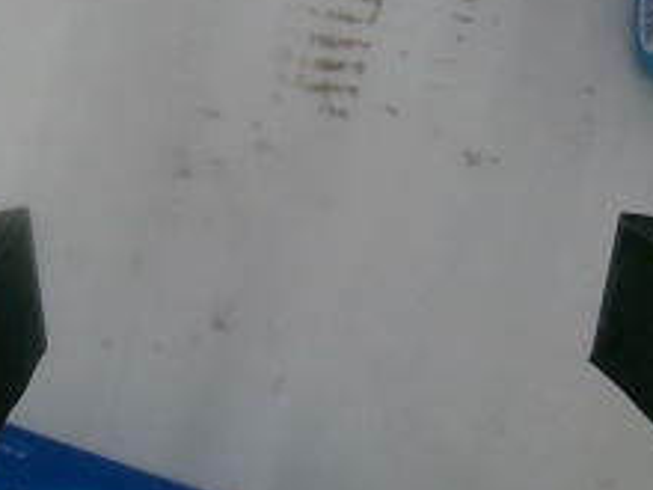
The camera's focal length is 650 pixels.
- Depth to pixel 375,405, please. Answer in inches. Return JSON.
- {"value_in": 12.5}
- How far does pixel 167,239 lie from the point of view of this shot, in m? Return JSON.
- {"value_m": 0.312}
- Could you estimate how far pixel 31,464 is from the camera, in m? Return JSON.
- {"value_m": 0.290}
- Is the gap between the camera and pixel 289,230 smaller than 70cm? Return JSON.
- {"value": true}
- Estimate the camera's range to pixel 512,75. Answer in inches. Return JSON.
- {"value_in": 12.1}
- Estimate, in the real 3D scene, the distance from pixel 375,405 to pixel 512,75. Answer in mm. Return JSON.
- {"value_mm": 168}
